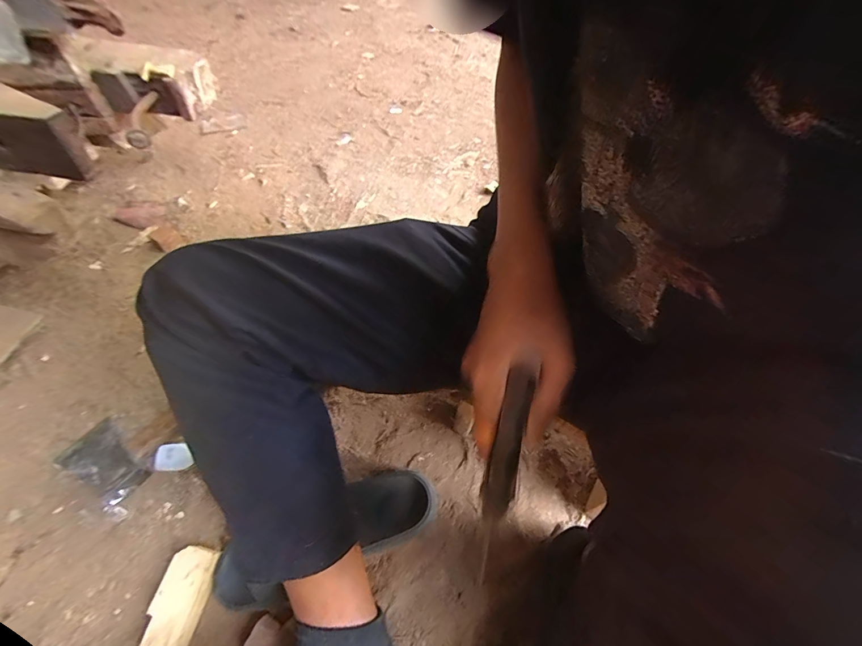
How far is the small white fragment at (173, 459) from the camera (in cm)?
53.4
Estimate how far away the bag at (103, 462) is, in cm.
51.6
